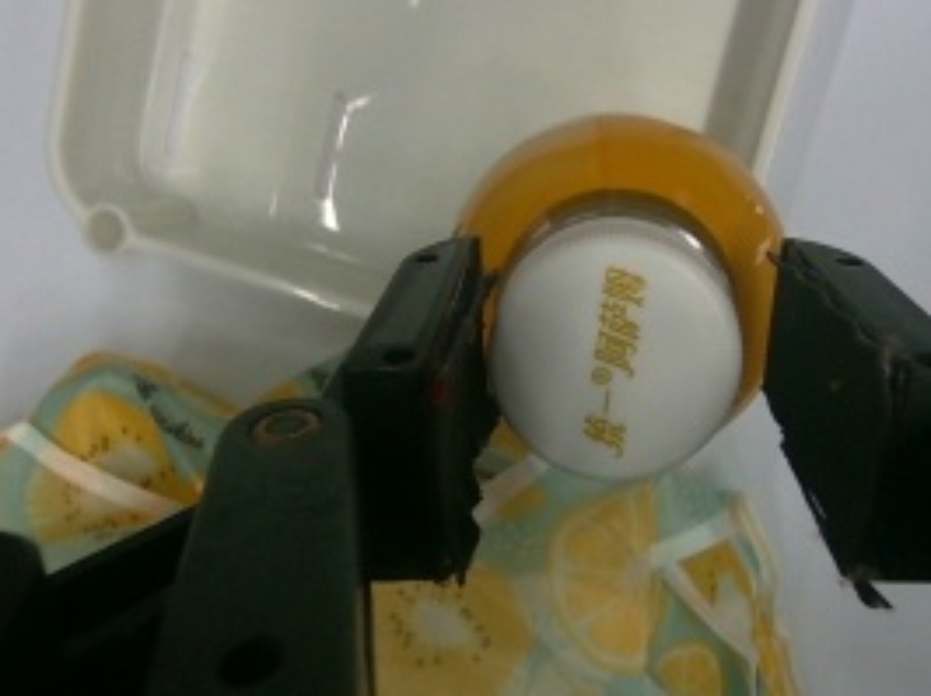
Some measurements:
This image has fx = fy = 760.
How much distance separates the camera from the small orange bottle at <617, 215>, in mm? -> Depth: 93 mm.
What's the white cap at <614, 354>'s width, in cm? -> That'd be about 3.1 cm.
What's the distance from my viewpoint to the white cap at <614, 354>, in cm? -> About 9.3 cm from the camera.
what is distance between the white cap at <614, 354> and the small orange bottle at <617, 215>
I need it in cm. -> About 1.7 cm apart.
